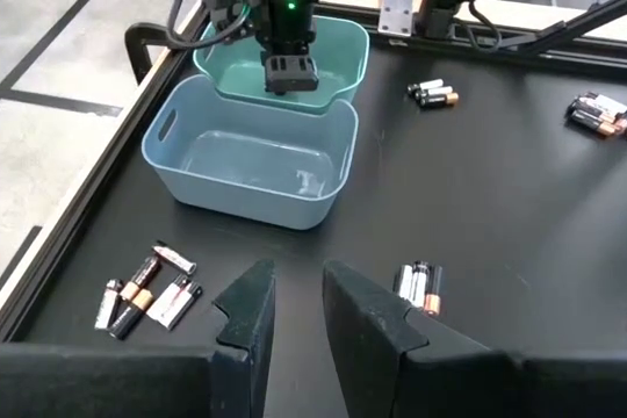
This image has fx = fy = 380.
Getting the TCP in line with the dark cylindrical battery @ [128, 319] takes one hundred thirty-seven millimetres left and one hundred fifty-six millimetres down.
The blue bin @ [250, 160] lies to the gripper's left.
The remaining forward travel before the fingers are even with the blue bin @ [250, 160] is three hundred sixty millimetres.
The forward distance from the fingertips along the gripper's axis to the dark cylindrical battery @ [128, 319] is one hundred ninety-five millimetres.
